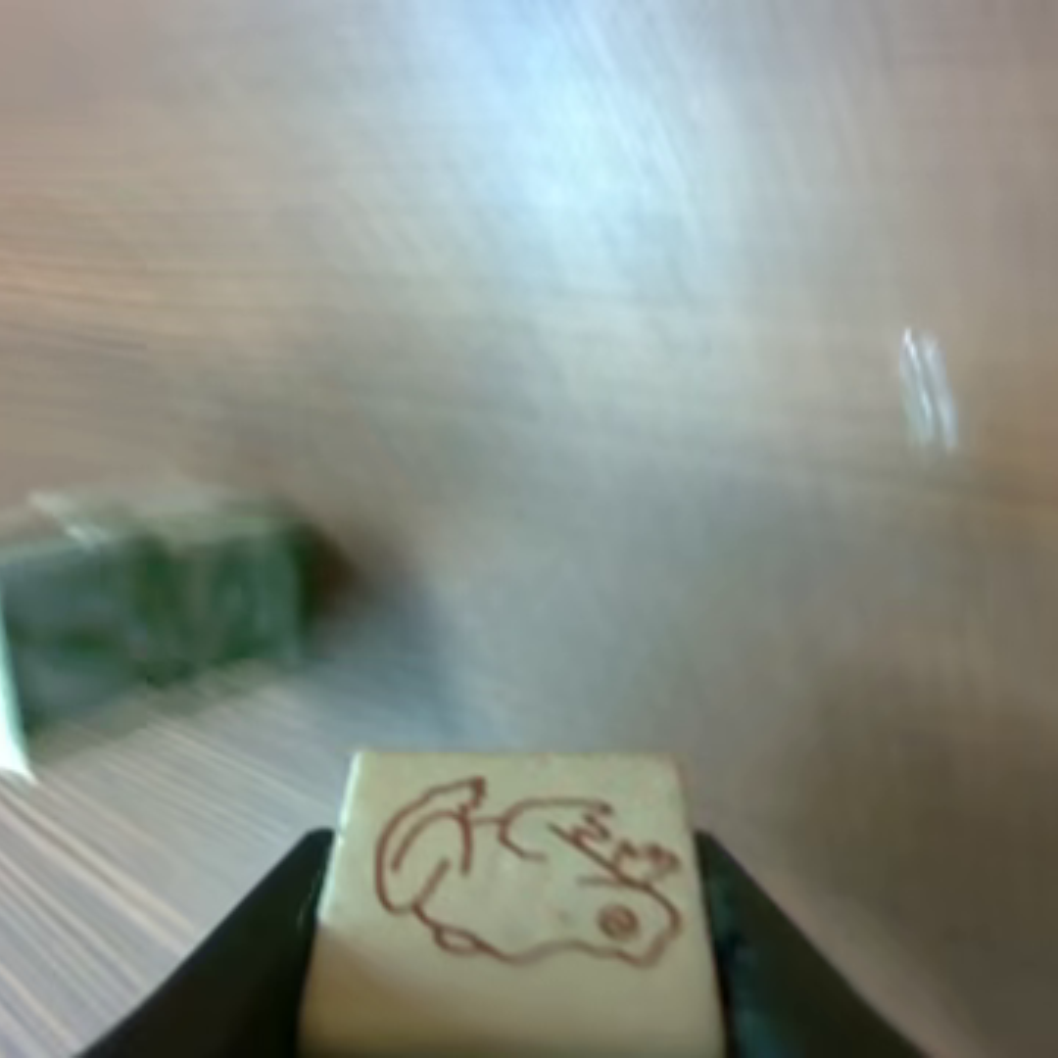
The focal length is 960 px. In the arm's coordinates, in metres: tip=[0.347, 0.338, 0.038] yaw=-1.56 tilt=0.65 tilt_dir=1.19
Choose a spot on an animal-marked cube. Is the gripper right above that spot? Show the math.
Animal-marked cube: at (509, 877)
Spot straight below the gripper: (712, 721)
Offset right in the picture ≈ 0.009 m (measured in the arm's xy plane; from this camera angle, the point appears left of the landing spot)
Offset up in the picture ≈ 0.010 m (measured in the arm's xy plane; from this camera angle, the point appears below the landing spot)
Picture right, in the arm's axes = (cos(yaw), sin(yaw)) = (cos(-1.56), sin(-1.56)) = (0.011, -1.000)
Picture up, in the arm's axes = (-sin(yaw), cos(yaw)) = (1.000, 0.011)
Move = offset right × picture right + offset up × picture up = 0.009 × (0.011, -1.000) + 0.010 × (1.000, 0.011) = (0.010, -0.009) m
Target = tip + move = (0.347, 0.338) + (0.010, -0.009) = (0.357, 0.329) m
Length of the move = √(0.010² + (-0.009)²) = 0.013 m
Lined up (within 0.02 m)? 0.013 < 0.02, so yes
